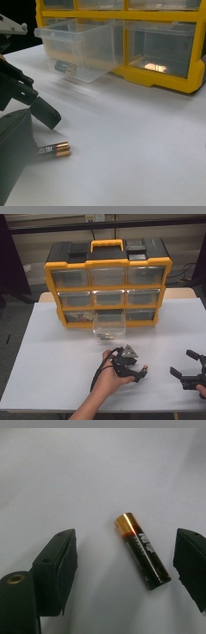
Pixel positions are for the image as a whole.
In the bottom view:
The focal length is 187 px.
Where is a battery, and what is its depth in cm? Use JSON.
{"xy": [141, 551], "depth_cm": 11.2}
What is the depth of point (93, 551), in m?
0.121
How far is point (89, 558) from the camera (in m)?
0.118
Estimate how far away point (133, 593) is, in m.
0.112
